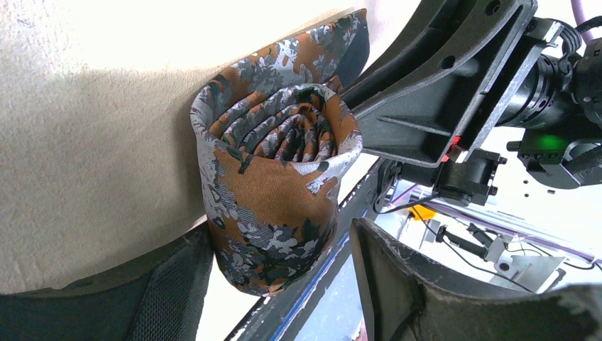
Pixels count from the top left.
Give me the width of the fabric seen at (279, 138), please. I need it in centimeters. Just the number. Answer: 6.2
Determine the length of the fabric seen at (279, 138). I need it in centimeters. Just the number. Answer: 12.5
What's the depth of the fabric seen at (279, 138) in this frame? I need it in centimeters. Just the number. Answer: 14.5
